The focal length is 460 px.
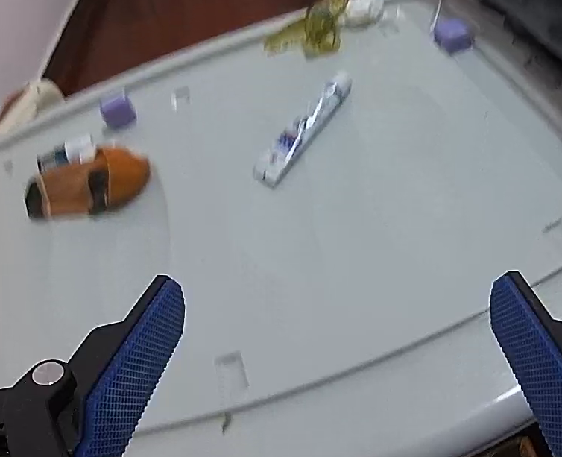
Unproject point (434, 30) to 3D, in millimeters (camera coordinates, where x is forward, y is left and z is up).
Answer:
(409, -152, 196)

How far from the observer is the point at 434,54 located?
0.405 meters

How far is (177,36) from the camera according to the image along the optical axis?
4.524 ft

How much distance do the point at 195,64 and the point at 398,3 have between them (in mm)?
244

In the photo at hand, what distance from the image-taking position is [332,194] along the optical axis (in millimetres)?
344

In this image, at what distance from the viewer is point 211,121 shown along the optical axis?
42.7cm

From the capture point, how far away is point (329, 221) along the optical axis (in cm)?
33.0

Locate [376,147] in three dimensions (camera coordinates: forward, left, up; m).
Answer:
(0.358, -0.076, 0.064)

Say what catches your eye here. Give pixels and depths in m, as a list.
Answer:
- orange wrapper (89, 191): 0.387 m
- yellow-green wrapper (314, 25): 0.437 m
- grey bin lid (374, 276): 0.295 m
- flat tube (304, 139): 0.376 m

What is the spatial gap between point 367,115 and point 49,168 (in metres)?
0.307

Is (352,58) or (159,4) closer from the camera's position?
(352,58)

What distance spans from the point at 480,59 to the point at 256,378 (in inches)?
13.62

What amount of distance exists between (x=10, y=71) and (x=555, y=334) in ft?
4.335

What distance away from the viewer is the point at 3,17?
3.315 ft

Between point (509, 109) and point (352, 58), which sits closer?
point (509, 109)

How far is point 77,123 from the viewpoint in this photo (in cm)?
48.4

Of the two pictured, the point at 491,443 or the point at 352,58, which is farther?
the point at 352,58

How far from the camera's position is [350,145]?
36.8 centimetres
